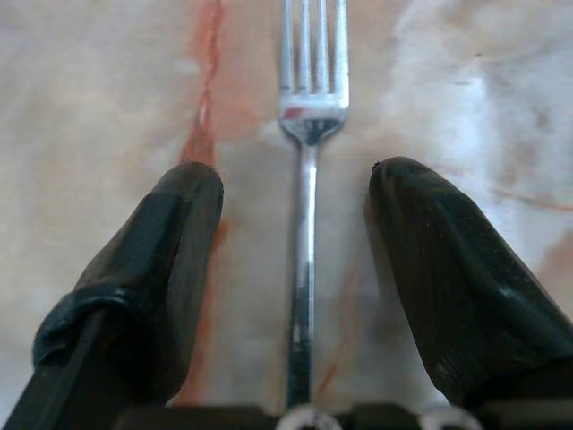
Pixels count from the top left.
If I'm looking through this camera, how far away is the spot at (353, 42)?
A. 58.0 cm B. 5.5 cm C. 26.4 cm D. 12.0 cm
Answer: D
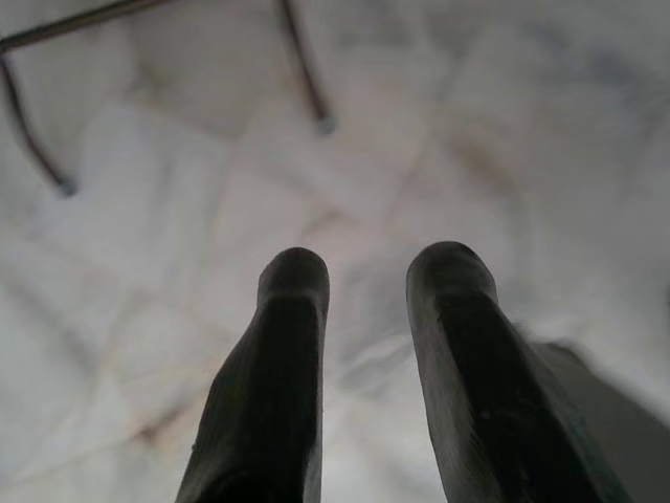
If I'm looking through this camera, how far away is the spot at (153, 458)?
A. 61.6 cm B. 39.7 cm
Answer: A
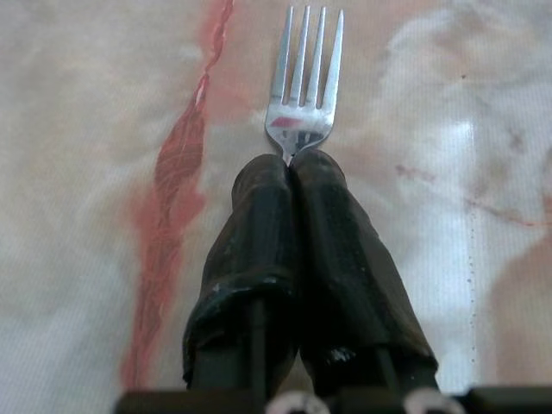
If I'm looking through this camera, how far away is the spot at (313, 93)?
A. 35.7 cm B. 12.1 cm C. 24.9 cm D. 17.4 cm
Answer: B
